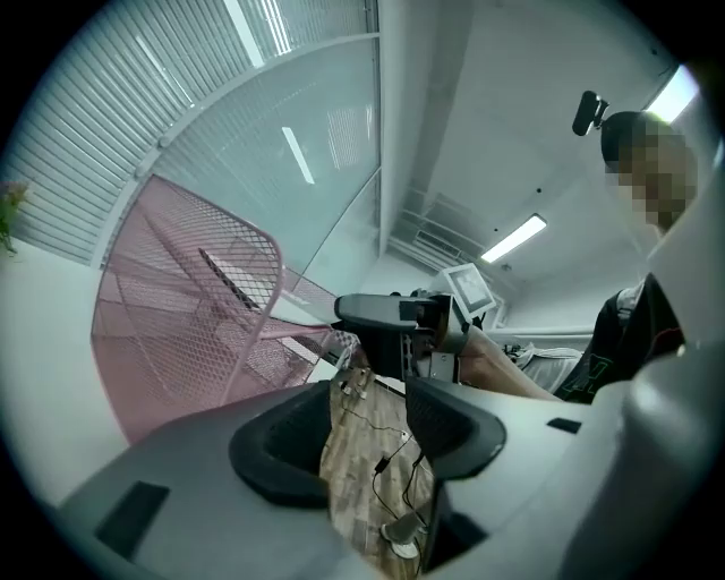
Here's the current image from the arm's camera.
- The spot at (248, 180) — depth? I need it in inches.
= 20.7
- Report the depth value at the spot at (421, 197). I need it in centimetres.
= 271.7
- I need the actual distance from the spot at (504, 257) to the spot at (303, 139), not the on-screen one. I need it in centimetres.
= 349.7
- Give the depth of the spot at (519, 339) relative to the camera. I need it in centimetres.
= 219.6
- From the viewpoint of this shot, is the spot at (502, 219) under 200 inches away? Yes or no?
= yes
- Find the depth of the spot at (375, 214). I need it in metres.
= 2.069
